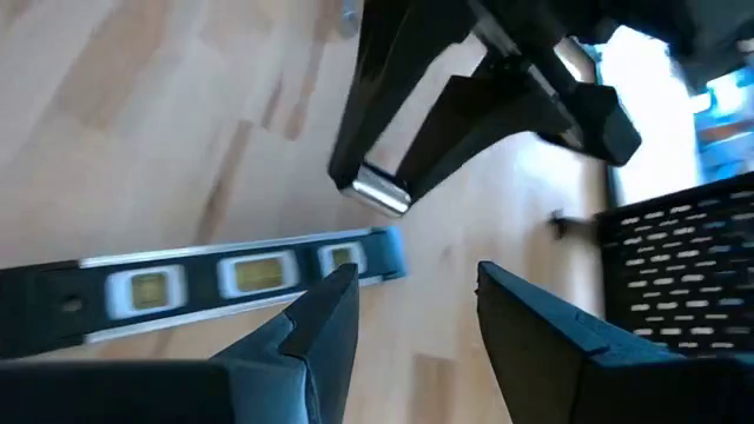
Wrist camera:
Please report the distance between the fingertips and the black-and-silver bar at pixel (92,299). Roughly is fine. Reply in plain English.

Approximately 0.17 metres.

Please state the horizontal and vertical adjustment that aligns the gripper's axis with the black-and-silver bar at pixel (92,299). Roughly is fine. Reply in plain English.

Move the gripper 0.15 metres to the left and 0.05 metres down.

